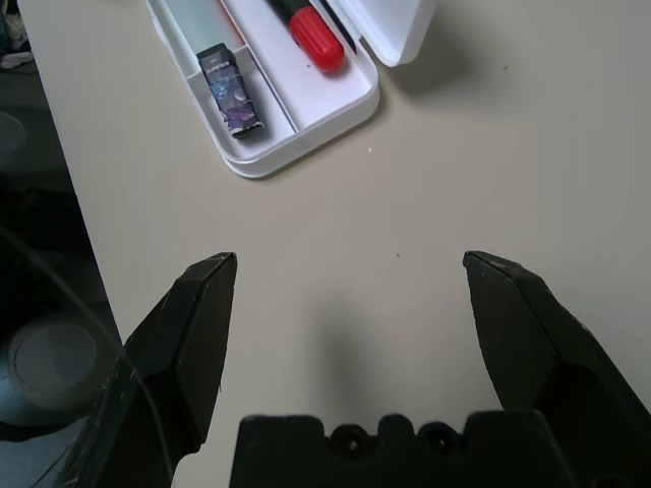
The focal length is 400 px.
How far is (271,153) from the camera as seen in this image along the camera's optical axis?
0.19 meters

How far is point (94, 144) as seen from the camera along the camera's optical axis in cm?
21.6

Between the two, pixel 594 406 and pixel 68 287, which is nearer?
pixel 594 406

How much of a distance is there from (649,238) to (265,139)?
172mm

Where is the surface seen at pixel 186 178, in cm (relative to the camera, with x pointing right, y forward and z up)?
(-6.7, 20.3, 3.3)

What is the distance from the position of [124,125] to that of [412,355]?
7.45 inches

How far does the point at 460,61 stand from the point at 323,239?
4.49 inches

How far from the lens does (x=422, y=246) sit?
17.6 cm

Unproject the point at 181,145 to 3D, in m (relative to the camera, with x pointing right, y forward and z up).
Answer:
(-0.072, 0.209, 0.051)

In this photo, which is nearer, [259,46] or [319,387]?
[319,387]

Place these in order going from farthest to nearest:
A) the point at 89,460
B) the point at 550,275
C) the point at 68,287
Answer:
the point at 68,287 > the point at 550,275 > the point at 89,460

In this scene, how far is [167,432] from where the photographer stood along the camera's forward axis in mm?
79

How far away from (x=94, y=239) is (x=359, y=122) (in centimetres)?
14.6

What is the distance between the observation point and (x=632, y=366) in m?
0.15

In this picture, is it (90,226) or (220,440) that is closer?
(220,440)

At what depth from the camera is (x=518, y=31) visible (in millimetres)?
197

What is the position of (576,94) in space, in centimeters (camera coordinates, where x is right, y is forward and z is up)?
(11.7, 18.1, 6.9)

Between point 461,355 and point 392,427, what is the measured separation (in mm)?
111

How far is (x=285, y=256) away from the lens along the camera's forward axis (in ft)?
0.60

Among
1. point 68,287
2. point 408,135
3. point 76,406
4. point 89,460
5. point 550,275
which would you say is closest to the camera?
point 89,460

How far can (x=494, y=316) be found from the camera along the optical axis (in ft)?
0.34

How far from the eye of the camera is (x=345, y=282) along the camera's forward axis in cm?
17.7

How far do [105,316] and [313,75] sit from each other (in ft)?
0.93
